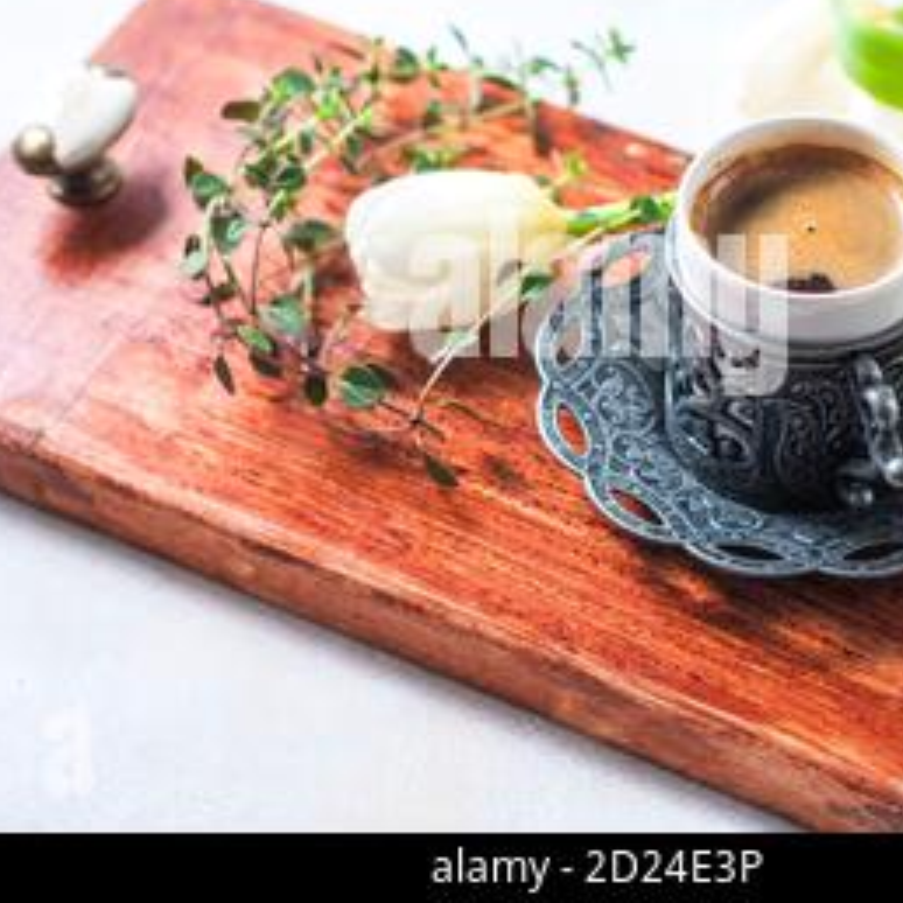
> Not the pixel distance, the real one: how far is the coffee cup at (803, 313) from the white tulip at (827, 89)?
Approximately 136 millimeters
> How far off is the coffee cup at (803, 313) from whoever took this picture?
Approximately 876 millimeters
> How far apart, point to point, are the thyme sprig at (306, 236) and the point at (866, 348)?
Approximately 151 millimeters
